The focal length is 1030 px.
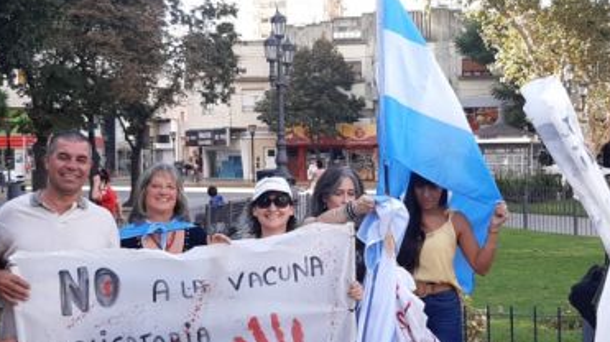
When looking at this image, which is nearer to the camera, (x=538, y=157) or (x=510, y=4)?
(x=510, y=4)

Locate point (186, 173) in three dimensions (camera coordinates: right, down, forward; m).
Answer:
(-7.87, 0.17, 68.97)

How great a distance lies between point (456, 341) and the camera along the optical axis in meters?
5.11

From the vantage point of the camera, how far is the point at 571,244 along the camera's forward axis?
20.3 meters

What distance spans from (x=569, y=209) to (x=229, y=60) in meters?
13.2

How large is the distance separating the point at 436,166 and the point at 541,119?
1210mm

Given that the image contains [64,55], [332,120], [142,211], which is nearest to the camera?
[142,211]

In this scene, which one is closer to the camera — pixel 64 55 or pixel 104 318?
pixel 104 318

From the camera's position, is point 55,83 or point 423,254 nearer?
point 423,254

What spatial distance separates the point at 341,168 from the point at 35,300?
1.73m

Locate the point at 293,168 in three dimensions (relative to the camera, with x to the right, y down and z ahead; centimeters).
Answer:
(-71, -15, 6424)

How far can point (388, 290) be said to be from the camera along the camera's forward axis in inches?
192

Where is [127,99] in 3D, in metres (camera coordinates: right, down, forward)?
(-5.21, -2.10, 30.49)

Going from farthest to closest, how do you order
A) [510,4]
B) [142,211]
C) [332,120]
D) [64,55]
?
[332,120] → [510,4] → [64,55] → [142,211]

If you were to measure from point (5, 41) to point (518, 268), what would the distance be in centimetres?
1198

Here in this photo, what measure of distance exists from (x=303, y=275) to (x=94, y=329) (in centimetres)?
99

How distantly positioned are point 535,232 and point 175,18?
15029mm

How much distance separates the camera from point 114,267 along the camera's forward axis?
165 inches

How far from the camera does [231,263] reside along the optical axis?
4.46m

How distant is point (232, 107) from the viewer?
70.5 meters

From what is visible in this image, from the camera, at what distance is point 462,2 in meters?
36.6

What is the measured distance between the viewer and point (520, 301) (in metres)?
12.3

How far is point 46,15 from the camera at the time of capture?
21.8 metres
